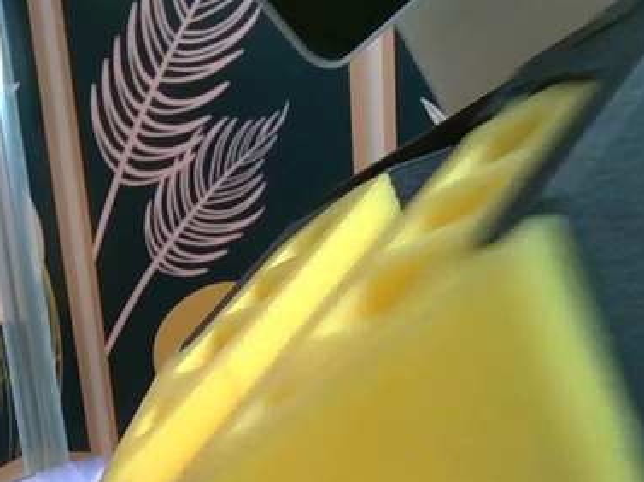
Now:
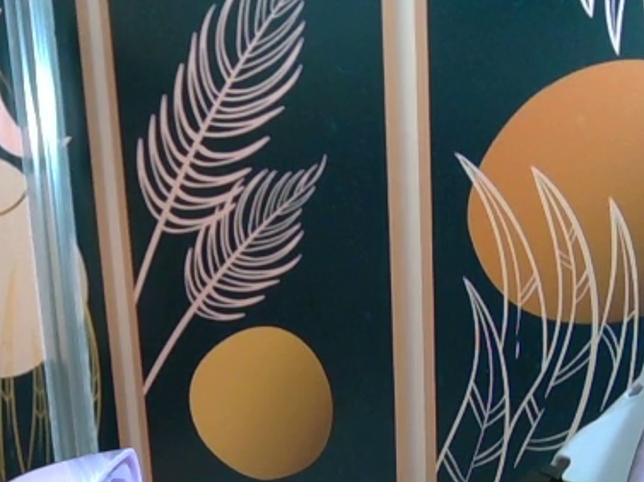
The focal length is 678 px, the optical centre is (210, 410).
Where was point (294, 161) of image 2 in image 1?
[255, 108]
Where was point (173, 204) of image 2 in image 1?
[130, 154]
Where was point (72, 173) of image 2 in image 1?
[22, 122]
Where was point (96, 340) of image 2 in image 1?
[55, 298]
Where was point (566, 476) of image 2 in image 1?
moved
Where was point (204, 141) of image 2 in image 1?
[160, 86]
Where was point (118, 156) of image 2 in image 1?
[71, 103]
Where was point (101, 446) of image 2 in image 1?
[65, 408]
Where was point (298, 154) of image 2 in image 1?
[259, 101]
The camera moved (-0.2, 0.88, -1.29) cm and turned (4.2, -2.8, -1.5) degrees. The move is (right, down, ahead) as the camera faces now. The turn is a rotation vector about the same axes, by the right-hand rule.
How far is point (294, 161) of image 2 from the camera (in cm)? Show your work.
Same point in image 1: (255, 108)
Lens distortion: small
Without the rotation = (255, 108) rotated by (-4.2, 2.8, 1.5) degrees = (294, 166)
Parallax in y = 166 - 161 = 5 px, too small to triangulate
Depth by eye ≈ 71.7 cm
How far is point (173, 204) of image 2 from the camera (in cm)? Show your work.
Same point in image 1: (130, 154)
Lens distortion: small
Without the rotation = (130, 154) rotated by (-4.2, 2.8, 1.5) degrees = (171, 209)
Parallax in y = 209 - 204 = 5 px, too small to triangulate
Depth by eye ≈ 78.4 cm
